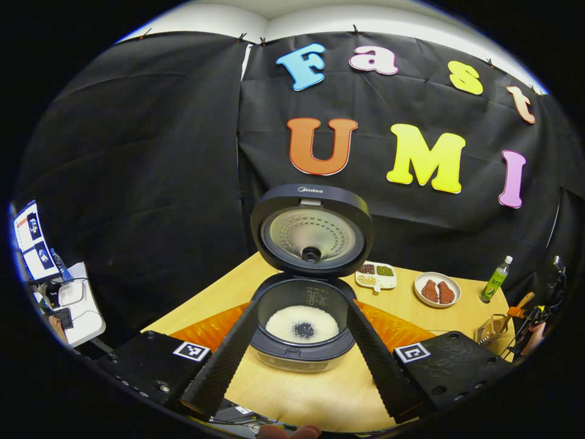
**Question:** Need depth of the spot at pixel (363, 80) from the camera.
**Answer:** 60.8 centimetres

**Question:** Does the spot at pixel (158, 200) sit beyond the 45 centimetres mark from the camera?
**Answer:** yes

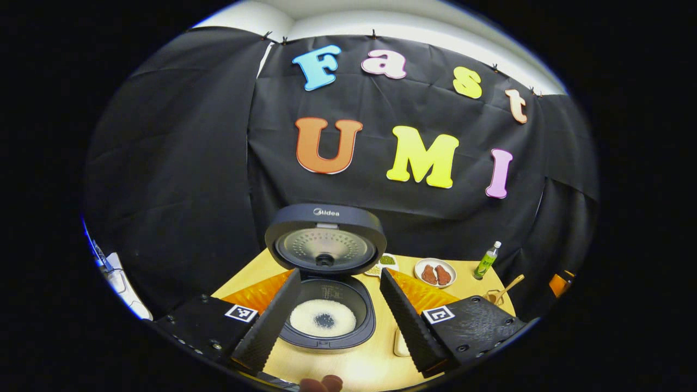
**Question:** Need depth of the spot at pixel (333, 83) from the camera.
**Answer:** 69.0 centimetres

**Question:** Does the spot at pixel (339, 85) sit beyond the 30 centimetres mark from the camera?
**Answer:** yes

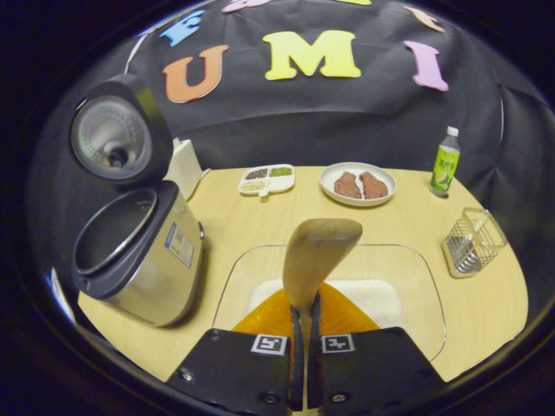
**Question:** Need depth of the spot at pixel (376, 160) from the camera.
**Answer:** 65.5 centimetres

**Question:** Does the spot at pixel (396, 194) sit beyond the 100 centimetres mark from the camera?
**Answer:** no

